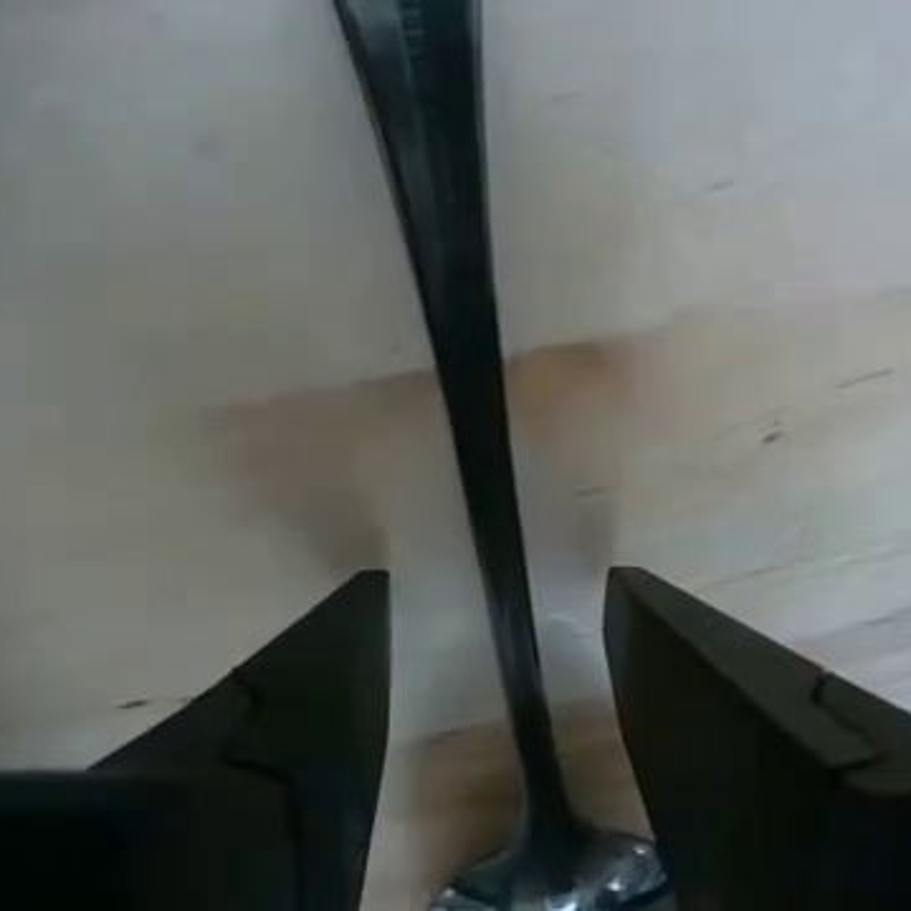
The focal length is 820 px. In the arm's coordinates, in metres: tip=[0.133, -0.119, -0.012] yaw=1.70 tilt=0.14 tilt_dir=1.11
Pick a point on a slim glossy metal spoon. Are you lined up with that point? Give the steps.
Slim glossy metal spoon: pixel (469, 482)
Going straight down, the gripper lands at: (506, 593)
Offset right in the image ≈ -0.005 m
Offset up in the image ≈ 0.017 m
Image right, in the arm's axes = (cos(yaw), sin(yaw)) = (cos(1.70), sin(1.70)) = (-0.129, 0.992)
Image up, in the arm's axes = (-sin(yaw), cos(yaw)) = (-0.992, -0.129)
Move = offset right × image right + offset up × image up = -0.005 × (-0.129, 0.992) + 0.017 × (-0.992, -0.129) = (-0.016, -0.007) m
New position = tip + move = (0.133, -0.119) + (-0.016, -0.007) = (0.117, -0.126) m
Length of the move = √((-0.016)² + (-0.007)²) = 0.017 m
Lined up (within 0.02 m)? 0.017 < 0.02, so yes
